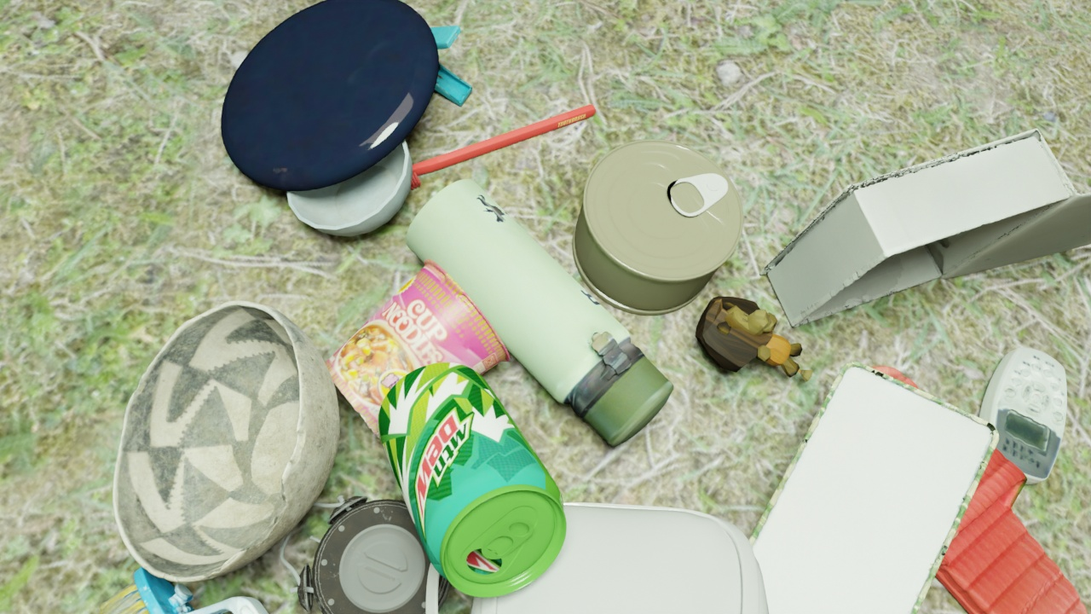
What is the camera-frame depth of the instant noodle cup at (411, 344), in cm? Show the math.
Edges: (350, 404), (474, 304)
Actual size across the line of sight: about 11.6 cm
Size in the image = sqrt((474 - 350)^2 + (404 - 304)^2) = 159 px
Focal length: about 780 px
Distance = focal length * actual size / size in the image = 780 * 11.6 / 159 = 56.9 cm
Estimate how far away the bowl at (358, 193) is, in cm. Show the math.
Edges: (294, 214), (412, 162)
Actual size across the line of sight: about 10.5 cm
Size in the image = sqrt((412 - 294)^2 + (214 - 162)^2) = 129 px
Distance = focal length * actual size / size in the image = 780 * 10.5 / 129 = 63.5 cm
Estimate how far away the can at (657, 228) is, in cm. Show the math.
Edges: (654, 140), (654, 315)
Actual size across the line of sight: about 14.4 cm
Size in the image = 315 - 140 = 175 px
Distance = focal length * actual size / size in the image = 780 * 14.4 / 175 = 64.2 cm
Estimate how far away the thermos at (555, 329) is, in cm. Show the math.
Edges: (427, 201), (648, 422)
Actual size across the line of sight: about 23.8 cm
Size in the image = sqrt((648 - 427)^2 + (422 - 201)^2) = 313 px
Distance = focal length * actual size / size in the image = 780 * 23.8 / 313 = 59.3 cm
